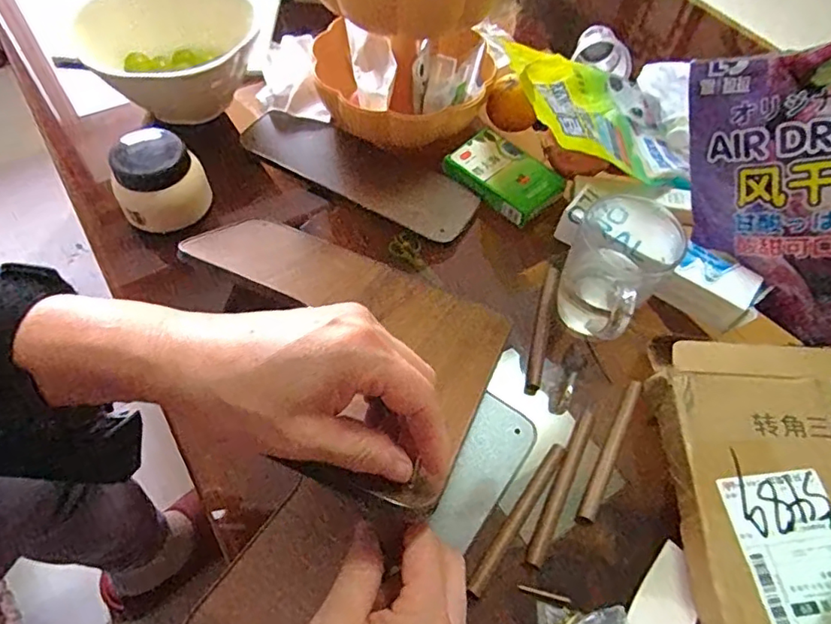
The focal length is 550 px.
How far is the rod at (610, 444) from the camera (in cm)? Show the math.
Edges: (638, 381), (582, 524)
Physical size ≈ 12.2 cm
Apparent size = √((638 − 582)² + (524 − 381)²) = 154 px
Depth = focal length × physical size ÷ apparent size = 550 × 12.2 ÷ 154 = 43.6 cm
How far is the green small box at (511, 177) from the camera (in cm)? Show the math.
Edges: (462, 144), (547, 207)
Physical size ≈ 11.2 cm
Apparent size = √((547 − 462)² + (207 − 144)²) = 106 px
Depth = focal length × physical size ÷ apparent size = 550 × 11.2 ÷ 106 = 58.1 cm
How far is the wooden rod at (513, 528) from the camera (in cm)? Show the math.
Edges: (561, 445), (471, 595)
Physical size ≈ 12.9 cm
Apparent size = √((561 − 471)² + (595 − 445)²) = 175 px
Depth = focal length × physical size ÷ apparent size = 550 × 12.9 ÷ 175 = 40.5 cm
